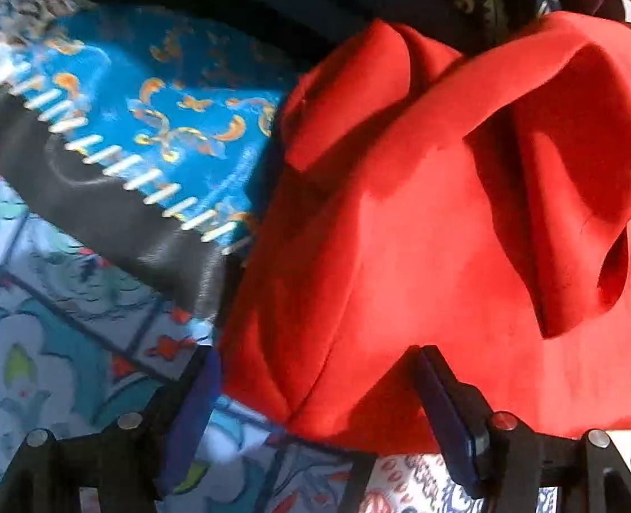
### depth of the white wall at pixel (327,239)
I can't answer that: there isn't a white wall in the photo.

### how far away is the spot at pixel (186,253) from the camera in this shot
~13.8 cm

### Tell me how far into the scene the patchwork bedspread at pixel (54,351) sits, measured from the camera.
~10.4 cm

